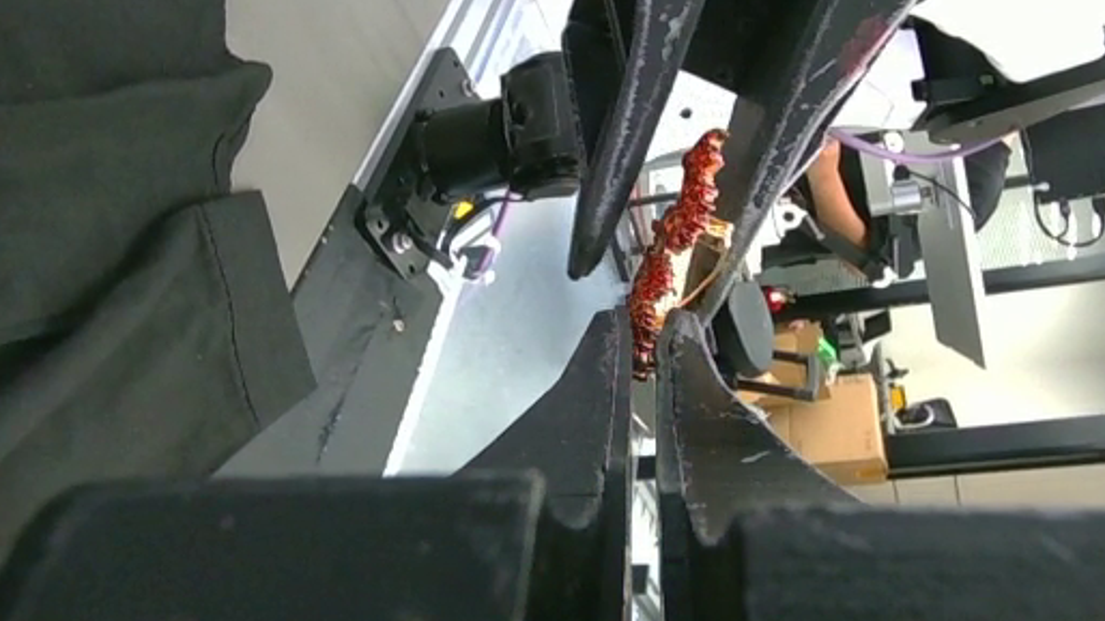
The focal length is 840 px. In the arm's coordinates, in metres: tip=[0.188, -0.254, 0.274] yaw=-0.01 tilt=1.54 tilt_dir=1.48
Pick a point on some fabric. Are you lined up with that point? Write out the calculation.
Fabric: pixel (121, 338)
Where the gripper would land, going straight down: left of the picture
Error right in the picture ≈ 0.070 m
Error up in the picture ≈ 0.076 m
Picture right, in the arm's axes = (cos(yaw), sin(yaw)) = (cos(-0.01), sin(-0.01)) = (1.000, -0.010)
Picture up, in the arm's axes = (-sin(yaw), cos(yaw)) = (0.010, 1.000)
Move = error right · picture right + error up · picture up = 0.070 · (1.000, -0.010) + 0.076 · (0.010, 1.000) = (0.071, 0.075) m
New position = tip + move = (0.188, -0.254) + (0.071, 0.075) = (0.259, -0.179) m
Distance to move = √(0.071² + 0.075²) = 0.103 m
Lined up (within 0.02 m)? 0.103 ≥ 0.02, so no
